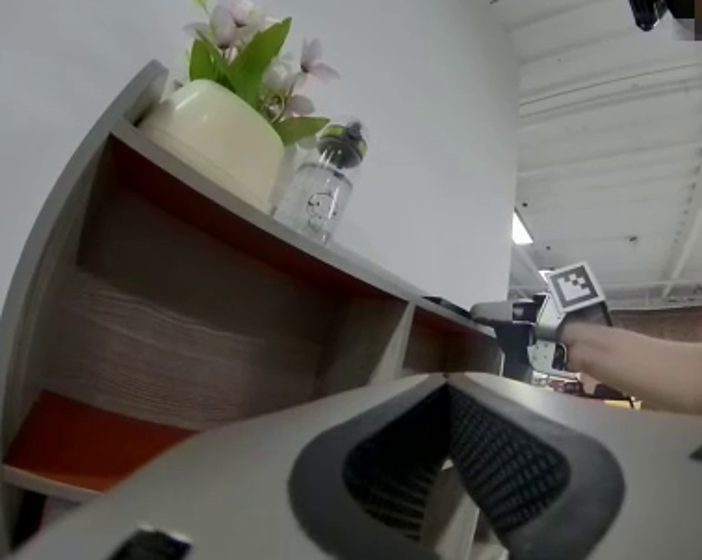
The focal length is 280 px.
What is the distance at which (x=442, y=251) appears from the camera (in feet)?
1.96

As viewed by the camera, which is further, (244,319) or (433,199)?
(433,199)

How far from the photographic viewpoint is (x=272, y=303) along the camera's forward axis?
35.2cm

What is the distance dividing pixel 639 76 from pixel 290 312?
6.949 ft

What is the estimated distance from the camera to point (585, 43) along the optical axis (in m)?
0.83

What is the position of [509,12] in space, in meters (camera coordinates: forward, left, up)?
(0.888, -0.736, 1.390)

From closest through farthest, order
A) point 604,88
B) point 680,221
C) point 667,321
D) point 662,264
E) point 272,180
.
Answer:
point 272,180
point 604,88
point 680,221
point 662,264
point 667,321

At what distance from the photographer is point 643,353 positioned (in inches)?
8.29

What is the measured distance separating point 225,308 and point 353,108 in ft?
1.18

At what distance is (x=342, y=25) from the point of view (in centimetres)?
38.3

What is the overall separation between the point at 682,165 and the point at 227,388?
115.87 inches

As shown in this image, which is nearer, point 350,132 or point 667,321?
point 350,132

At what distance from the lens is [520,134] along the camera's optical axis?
1.66m

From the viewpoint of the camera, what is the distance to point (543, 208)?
7.873 feet

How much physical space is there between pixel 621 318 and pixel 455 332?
557.3cm

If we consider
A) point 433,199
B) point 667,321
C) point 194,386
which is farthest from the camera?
point 667,321

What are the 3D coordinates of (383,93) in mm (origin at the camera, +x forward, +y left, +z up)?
(461, -47, 353)

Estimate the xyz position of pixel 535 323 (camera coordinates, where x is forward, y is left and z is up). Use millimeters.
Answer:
(298, -224, -61)

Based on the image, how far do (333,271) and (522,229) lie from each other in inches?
98.42

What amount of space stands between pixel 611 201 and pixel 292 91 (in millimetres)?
3021

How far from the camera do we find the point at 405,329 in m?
0.31

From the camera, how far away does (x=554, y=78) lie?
1.12m

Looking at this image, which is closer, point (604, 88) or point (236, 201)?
point (236, 201)
